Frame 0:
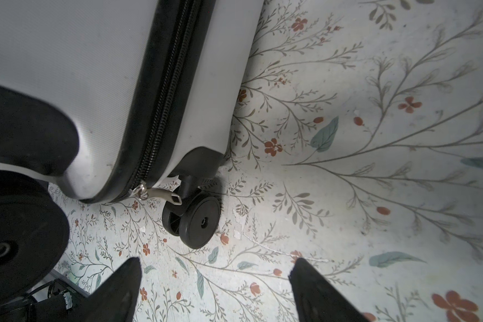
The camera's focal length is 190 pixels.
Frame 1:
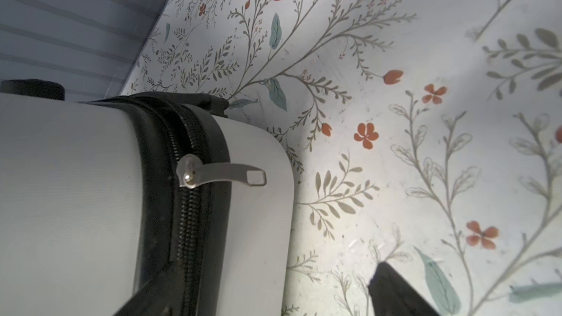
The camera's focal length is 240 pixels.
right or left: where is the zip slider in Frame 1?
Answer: left
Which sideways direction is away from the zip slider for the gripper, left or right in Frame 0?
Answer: right
